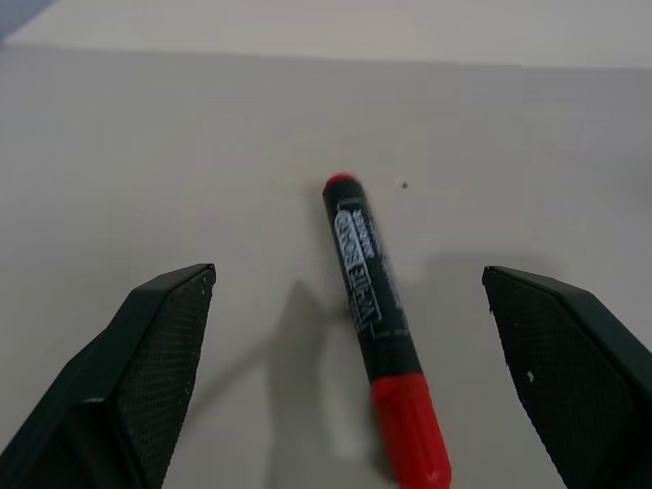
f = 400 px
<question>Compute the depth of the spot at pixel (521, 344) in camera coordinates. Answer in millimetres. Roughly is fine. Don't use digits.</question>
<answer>Eighty-six millimetres.</answer>
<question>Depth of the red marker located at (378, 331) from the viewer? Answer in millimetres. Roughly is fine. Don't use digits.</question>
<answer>One hundred thirty-seven millimetres.</answer>
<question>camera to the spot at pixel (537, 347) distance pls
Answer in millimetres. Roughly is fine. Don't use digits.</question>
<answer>Seventy-nine millimetres.</answer>
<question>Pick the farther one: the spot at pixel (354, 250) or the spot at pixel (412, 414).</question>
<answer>The spot at pixel (354, 250).</answer>
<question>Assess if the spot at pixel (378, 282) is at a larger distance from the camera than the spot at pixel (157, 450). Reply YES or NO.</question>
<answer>YES.</answer>
